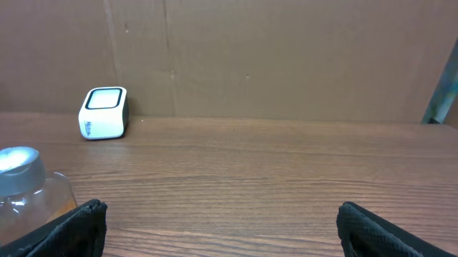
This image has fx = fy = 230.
With 1 in more along my pointing direction, would I still be short of the silver cap?
Answer: Yes
